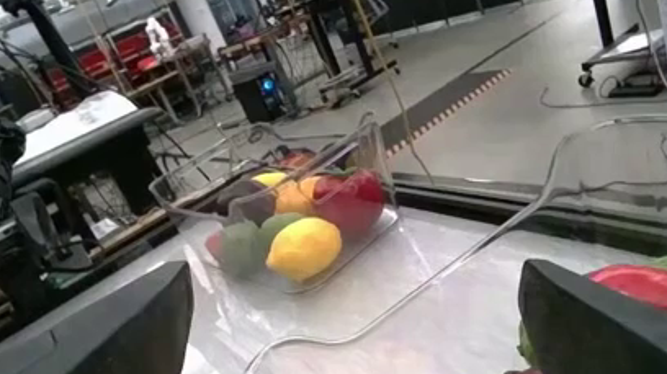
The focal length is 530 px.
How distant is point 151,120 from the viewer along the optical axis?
1122mm

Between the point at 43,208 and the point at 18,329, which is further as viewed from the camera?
the point at 18,329

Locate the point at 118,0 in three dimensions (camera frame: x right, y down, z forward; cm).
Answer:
(-189.9, -164.3, 458.7)

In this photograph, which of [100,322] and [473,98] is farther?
[473,98]

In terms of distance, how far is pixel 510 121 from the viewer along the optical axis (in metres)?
2.865

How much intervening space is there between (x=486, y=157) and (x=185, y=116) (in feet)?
10.461

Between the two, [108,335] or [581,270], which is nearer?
[108,335]

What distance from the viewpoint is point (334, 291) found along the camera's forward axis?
1.499 feet

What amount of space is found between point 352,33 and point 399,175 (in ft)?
15.047

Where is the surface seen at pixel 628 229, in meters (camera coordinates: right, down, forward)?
(0.199, 0.029, 0.367)

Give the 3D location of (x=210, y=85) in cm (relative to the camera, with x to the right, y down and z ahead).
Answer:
(-117.5, -96.0, 498.9)

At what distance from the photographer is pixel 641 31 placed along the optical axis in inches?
113.02

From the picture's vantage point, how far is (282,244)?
1.569 ft

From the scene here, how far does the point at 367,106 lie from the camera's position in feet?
13.832

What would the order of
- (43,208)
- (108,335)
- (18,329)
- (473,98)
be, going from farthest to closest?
(473,98) → (18,329) → (43,208) → (108,335)

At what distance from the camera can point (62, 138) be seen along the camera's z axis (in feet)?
3.659

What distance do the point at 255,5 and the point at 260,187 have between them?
15.016 feet

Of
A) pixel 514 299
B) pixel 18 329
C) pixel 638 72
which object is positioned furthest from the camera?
pixel 638 72

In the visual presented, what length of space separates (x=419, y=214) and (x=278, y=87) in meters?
4.360

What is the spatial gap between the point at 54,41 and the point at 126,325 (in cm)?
139.5

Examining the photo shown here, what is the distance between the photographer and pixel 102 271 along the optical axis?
70.4cm

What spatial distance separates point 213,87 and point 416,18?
227.5cm

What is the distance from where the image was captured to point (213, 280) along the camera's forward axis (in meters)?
0.579
